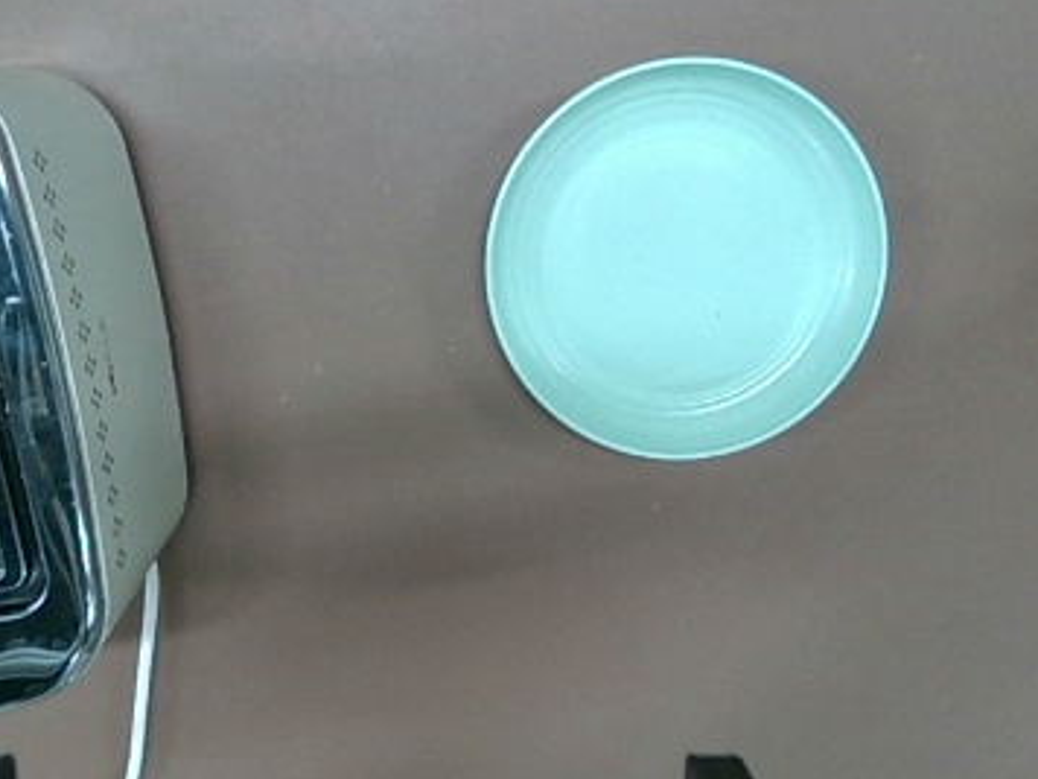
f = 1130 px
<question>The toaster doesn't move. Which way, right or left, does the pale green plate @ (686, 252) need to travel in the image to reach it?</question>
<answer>Left.</answer>
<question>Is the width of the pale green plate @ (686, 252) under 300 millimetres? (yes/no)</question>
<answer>Yes.</answer>
